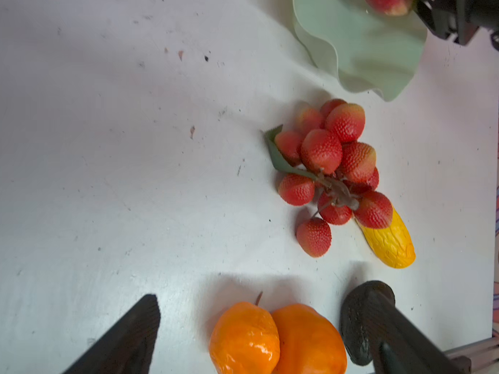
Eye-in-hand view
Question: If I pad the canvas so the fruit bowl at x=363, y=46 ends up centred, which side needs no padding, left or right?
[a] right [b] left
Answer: b

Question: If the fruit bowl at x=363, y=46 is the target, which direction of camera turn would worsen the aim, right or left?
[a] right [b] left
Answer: b

